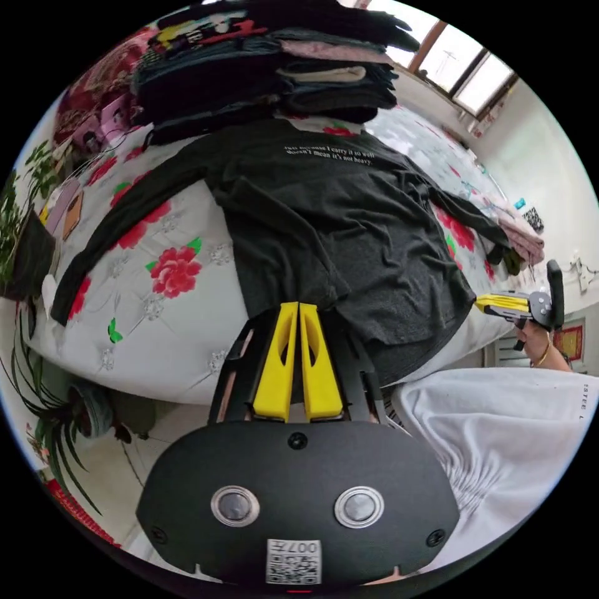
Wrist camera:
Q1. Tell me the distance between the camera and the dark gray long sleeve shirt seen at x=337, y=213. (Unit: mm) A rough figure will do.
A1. 266 millimeters

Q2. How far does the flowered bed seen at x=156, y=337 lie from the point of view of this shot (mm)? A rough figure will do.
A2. 185 millimeters

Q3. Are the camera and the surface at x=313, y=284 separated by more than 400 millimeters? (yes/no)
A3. no

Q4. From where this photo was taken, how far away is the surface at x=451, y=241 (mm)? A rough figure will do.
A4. 332 millimeters

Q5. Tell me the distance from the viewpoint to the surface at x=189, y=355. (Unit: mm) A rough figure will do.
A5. 190 millimeters

